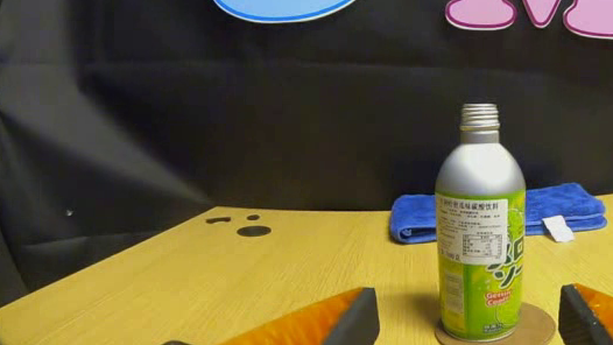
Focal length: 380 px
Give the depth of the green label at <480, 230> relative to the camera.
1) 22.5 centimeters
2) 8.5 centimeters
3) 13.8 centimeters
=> 1) 22.5 centimeters
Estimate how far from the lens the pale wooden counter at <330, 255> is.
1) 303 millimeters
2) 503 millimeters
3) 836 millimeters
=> 2) 503 millimeters
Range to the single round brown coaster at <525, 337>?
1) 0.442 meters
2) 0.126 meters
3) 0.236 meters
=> 3) 0.236 meters
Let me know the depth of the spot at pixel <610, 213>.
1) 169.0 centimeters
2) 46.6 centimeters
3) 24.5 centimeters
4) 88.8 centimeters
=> 2) 46.6 centimeters
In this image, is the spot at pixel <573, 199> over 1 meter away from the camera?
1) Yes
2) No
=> 2) No
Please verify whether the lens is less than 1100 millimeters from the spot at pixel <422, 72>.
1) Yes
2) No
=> 1) Yes
